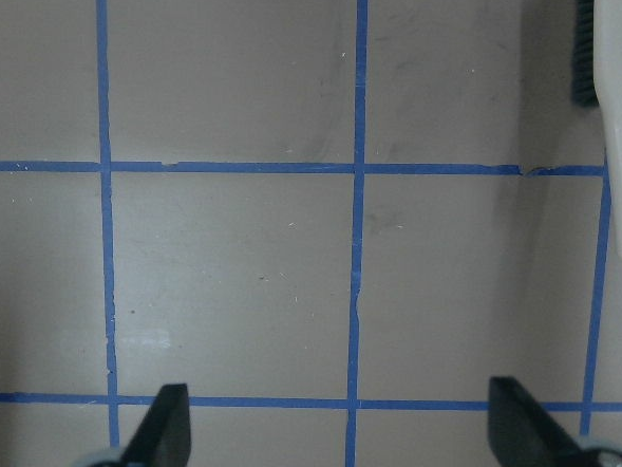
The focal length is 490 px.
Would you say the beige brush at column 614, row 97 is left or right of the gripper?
right

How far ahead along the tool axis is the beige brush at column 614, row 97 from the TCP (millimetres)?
264

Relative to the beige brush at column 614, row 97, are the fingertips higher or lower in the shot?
lower

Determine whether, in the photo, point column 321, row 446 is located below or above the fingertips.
below

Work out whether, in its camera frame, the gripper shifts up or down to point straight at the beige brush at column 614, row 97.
up

